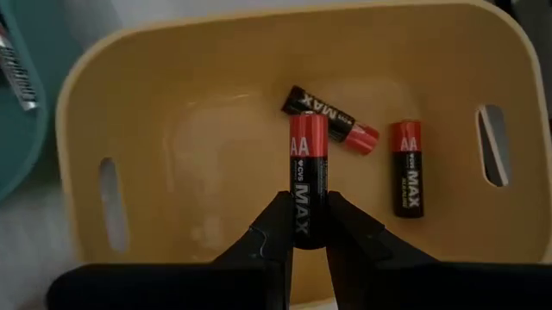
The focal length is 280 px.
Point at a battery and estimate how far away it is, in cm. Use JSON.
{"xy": [309, 123], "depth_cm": 9.5}
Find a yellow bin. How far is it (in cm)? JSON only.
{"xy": [177, 87], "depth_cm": 12.9}
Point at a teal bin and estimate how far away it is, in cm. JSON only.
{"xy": [48, 50], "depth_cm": 10.4}
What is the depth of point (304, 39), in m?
0.109
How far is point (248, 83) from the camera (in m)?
0.137
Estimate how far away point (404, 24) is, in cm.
10.5
